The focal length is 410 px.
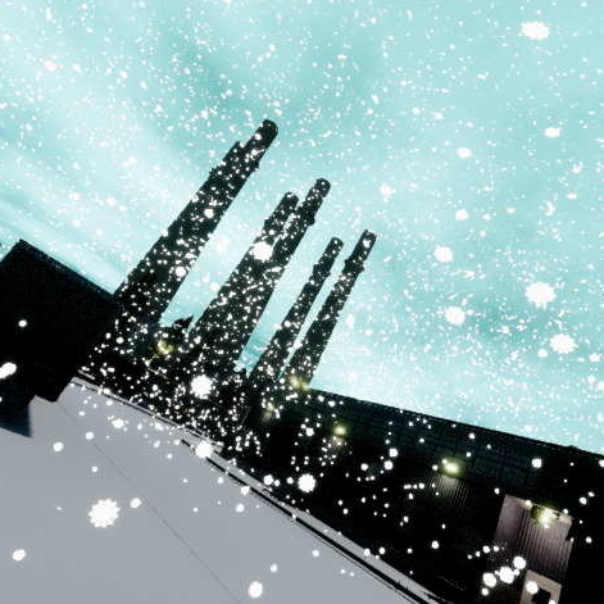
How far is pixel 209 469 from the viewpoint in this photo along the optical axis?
24.9 metres

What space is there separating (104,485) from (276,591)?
425 cm

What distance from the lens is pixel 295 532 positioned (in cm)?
1734

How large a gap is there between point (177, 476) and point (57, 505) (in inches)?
436

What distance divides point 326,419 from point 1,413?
21907mm

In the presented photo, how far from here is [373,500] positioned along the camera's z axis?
74.6 feet

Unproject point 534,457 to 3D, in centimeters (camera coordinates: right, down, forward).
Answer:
(1080, 726, 1802)

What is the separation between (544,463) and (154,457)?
1751cm

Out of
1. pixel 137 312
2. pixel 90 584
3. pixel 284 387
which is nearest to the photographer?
pixel 90 584

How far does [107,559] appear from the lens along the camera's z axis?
5436 mm

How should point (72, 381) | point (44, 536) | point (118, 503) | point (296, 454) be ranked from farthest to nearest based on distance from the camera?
1. point (72, 381)
2. point (296, 454)
3. point (118, 503)
4. point (44, 536)

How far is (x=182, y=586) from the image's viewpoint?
5.69m

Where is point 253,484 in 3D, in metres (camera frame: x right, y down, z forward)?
(-3.05, 11.95, 26.60)

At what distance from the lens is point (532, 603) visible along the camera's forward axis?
16506mm

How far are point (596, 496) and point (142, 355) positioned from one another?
65763mm

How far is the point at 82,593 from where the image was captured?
4.36 m

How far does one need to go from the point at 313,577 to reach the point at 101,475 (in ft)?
20.5

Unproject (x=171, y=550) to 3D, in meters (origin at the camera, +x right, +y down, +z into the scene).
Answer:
(-2.15, 4.18, 6.91)

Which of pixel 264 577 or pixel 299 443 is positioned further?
pixel 299 443

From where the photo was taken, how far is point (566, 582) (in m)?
14.5

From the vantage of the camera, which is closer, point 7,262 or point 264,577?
point 264,577

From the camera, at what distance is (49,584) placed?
425 cm

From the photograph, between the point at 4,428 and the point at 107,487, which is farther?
the point at 4,428
